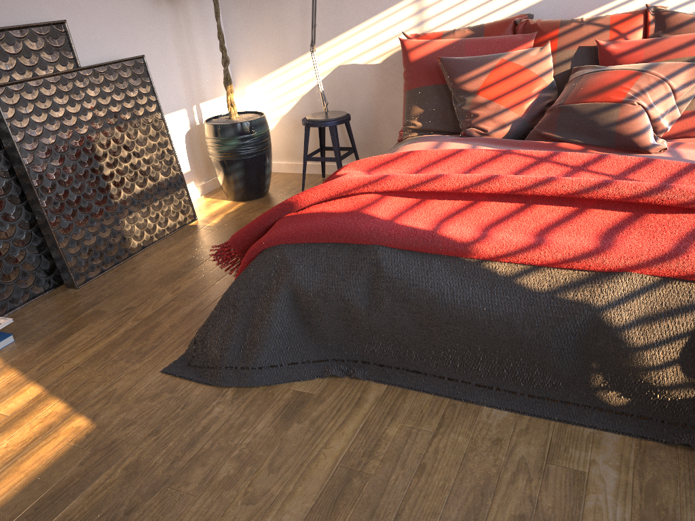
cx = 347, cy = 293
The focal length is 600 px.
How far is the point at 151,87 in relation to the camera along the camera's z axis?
141 inches

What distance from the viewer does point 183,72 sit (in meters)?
4.07

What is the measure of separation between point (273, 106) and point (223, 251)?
7.33 ft

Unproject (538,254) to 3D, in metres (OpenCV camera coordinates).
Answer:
(0.59, -0.12, 1.85)

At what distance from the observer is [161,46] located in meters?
3.86

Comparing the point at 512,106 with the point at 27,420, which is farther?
the point at 512,106

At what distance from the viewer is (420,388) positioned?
6.82ft

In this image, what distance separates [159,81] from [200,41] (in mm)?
532

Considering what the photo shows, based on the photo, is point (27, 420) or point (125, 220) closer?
point (27, 420)

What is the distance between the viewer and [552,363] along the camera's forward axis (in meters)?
1.86

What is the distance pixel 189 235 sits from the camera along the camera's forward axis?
3.67 meters

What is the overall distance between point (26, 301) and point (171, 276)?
2.34 feet

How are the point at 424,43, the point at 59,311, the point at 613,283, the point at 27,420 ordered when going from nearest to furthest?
the point at 613,283
the point at 27,420
the point at 59,311
the point at 424,43

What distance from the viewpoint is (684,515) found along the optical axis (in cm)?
153

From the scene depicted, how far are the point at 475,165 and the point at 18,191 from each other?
2.19m

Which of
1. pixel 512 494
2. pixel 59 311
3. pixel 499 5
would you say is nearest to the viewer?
pixel 512 494

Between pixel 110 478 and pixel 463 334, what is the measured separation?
1187 mm

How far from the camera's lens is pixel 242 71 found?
177 inches

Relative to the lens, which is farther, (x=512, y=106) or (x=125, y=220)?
(x=125, y=220)

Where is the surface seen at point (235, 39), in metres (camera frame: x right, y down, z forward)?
(-0.82, -1.86, 4.40)

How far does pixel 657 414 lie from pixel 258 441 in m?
1.22

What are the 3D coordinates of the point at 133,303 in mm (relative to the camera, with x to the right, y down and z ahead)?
(-1034, 48, 2903)

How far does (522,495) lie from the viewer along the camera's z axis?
5.36ft
